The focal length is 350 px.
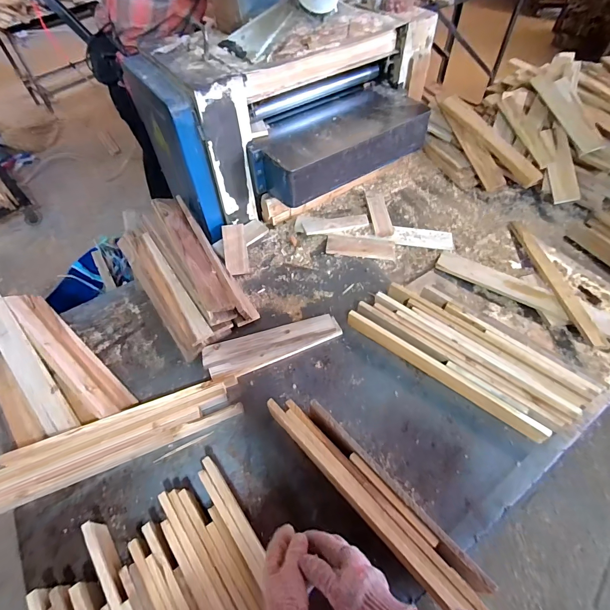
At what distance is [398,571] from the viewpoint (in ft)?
2.05

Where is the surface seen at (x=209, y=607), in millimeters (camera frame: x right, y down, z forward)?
(-151, 479, 560)

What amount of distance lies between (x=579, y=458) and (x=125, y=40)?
2.11 m

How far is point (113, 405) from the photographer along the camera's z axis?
0.79m

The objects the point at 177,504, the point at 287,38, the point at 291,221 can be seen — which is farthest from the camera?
the point at 291,221

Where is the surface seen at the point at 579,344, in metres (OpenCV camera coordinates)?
(0.672, 0.096, 0.866)

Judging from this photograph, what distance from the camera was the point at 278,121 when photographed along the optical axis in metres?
1.03

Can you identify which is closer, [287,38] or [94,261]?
[287,38]

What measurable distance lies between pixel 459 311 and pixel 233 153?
2.381ft

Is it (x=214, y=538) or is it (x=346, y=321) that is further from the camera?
(x=346, y=321)

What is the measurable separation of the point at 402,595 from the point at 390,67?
1.35 meters

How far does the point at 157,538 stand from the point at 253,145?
0.93 meters

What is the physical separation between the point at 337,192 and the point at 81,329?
897mm

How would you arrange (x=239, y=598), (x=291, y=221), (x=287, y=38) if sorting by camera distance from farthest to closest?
1. (x=291, y=221)
2. (x=287, y=38)
3. (x=239, y=598)

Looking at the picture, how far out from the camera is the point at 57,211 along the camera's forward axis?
2.14 m

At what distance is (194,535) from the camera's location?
2.023ft

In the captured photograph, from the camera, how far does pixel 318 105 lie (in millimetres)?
1063

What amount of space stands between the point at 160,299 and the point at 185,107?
0.48 metres

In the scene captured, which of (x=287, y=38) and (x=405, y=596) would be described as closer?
(x=405, y=596)

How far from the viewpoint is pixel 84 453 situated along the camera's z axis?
730mm

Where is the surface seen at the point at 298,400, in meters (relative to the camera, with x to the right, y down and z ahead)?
(-0.014, 0.222, 0.821)

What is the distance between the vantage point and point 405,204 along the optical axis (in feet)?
3.95

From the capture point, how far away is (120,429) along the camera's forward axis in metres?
0.75
